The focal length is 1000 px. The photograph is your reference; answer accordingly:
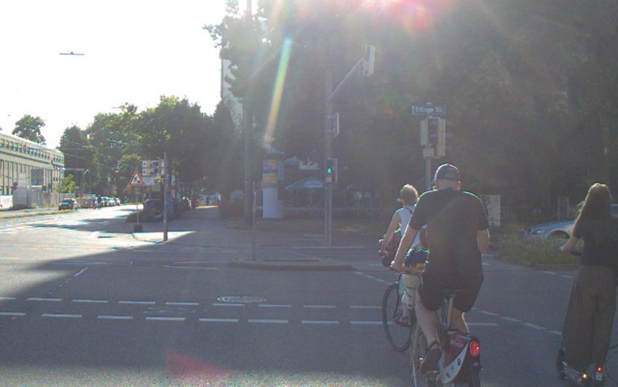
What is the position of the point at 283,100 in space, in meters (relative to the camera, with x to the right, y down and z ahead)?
(-1.18, -3.93, 44.29)

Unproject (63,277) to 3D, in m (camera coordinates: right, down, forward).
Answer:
(-4.54, 1.48, 18.23)

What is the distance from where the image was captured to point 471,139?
44156mm

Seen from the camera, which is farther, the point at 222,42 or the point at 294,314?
the point at 222,42

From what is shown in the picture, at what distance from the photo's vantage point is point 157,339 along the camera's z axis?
11.1m

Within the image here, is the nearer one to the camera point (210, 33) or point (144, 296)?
point (144, 296)

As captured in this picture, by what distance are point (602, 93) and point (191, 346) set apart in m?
34.0

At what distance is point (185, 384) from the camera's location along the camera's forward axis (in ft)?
27.4

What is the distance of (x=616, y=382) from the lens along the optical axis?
8.36m

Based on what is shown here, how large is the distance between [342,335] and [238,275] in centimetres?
792

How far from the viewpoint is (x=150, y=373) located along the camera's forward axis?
29.0ft

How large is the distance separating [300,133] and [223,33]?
9.07m

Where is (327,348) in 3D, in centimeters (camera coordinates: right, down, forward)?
(20, 159, 1075)

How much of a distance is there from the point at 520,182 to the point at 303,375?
63.9 m

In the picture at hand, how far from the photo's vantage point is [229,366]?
30.9ft

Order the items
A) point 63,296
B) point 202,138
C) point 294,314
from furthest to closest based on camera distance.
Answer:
point 202,138, point 63,296, point 294,314

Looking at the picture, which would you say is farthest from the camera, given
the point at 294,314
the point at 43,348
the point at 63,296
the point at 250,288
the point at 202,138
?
the point at 202,138

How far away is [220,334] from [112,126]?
214ft

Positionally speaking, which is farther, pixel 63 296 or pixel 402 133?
pixel 402 133

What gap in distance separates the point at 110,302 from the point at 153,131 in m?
59.3

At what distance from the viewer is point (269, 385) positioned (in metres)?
8.57

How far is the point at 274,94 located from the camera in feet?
144

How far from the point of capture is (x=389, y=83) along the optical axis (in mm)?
41247
